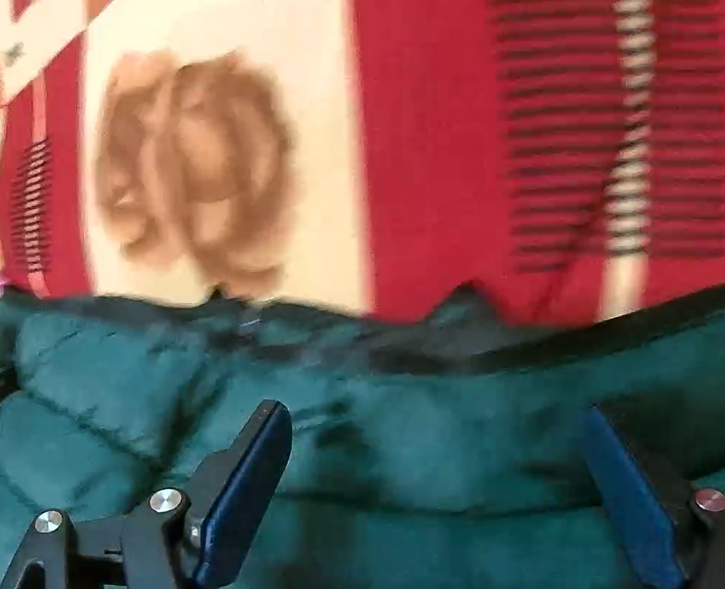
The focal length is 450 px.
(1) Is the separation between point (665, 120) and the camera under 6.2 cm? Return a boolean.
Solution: false
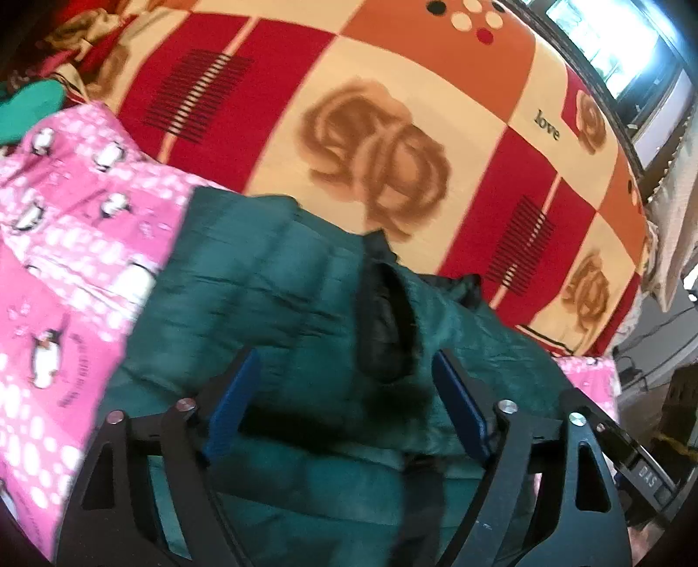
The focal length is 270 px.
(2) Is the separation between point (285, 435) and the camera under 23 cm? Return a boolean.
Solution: true
